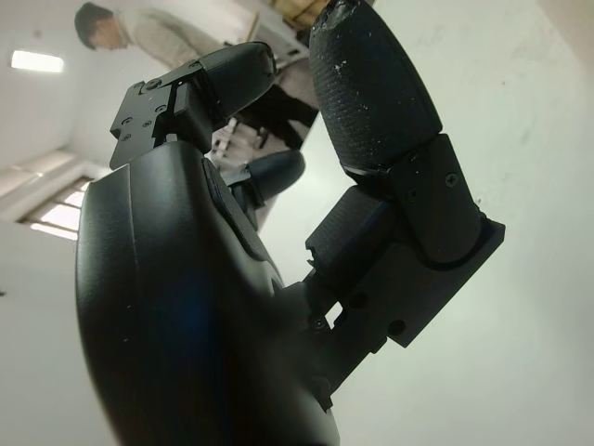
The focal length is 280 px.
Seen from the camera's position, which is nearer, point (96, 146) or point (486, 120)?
point (486, 120)

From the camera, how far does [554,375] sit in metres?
0.112

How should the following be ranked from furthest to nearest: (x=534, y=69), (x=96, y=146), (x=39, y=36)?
(x=96, y=146), (x=39, y=36), (x=534, y=69)

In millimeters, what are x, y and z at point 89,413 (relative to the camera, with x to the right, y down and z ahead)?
(-700, 690, 943)

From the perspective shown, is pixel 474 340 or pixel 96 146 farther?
pixel 96 146

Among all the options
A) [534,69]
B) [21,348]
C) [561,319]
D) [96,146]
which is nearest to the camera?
[561,319]

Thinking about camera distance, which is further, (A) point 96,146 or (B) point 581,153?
(A) point 96,146

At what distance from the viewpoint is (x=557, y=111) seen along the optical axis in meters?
0.132

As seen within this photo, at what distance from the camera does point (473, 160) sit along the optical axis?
178 millimetres

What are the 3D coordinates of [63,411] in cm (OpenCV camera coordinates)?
(-77.2, 66.7, 91.3)

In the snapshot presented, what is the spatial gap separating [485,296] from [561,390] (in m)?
0.051

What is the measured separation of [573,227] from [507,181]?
0.042m

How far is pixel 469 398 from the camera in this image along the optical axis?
0.145 m

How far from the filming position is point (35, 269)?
1304mm

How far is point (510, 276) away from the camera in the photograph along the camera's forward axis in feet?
0.461

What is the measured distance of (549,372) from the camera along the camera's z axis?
114 mm

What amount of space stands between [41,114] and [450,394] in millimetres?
2989

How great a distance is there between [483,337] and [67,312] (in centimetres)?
157.0

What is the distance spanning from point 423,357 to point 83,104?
304.4 cm

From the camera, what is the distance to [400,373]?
7.62 inches

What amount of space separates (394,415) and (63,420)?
1220 mm

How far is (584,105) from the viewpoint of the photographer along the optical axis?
0.120m

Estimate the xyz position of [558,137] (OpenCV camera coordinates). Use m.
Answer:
(0.130, -0.038, 0.130)
